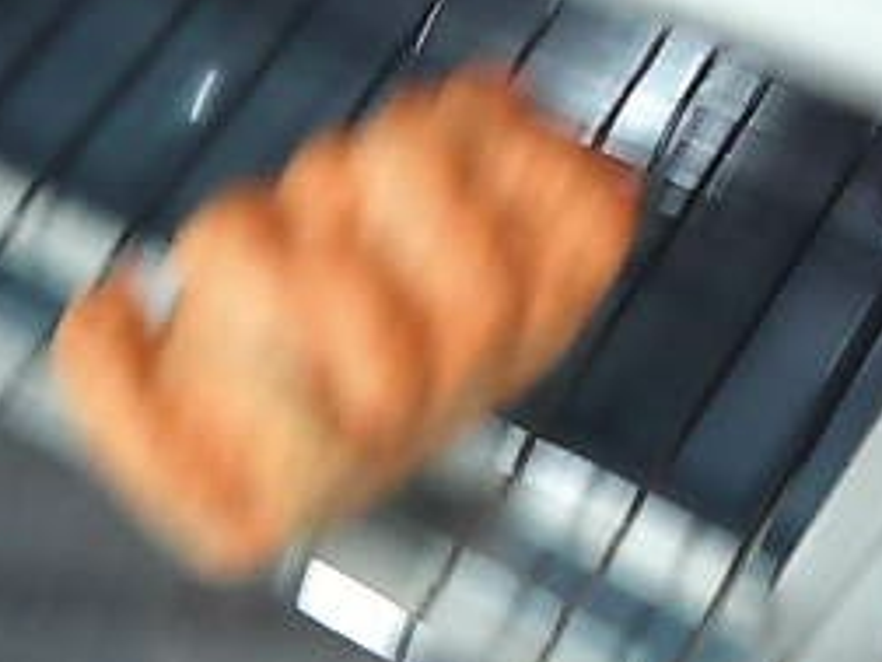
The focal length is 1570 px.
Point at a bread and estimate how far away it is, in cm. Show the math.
Location: (376, 299)
Opposite edges: (114, 482), (576, 141)
Size in the image = sqrt((576 - 114)^2 + (482 - 141)^2) = 574 px
Physical size: about 9.8 cm
Depth = focal length * physical size / size in the image = 1570 * 9.8 / 574 = 26.8 cm
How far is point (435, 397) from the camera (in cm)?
26.3
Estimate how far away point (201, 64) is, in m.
0.413
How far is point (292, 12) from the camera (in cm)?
41.6
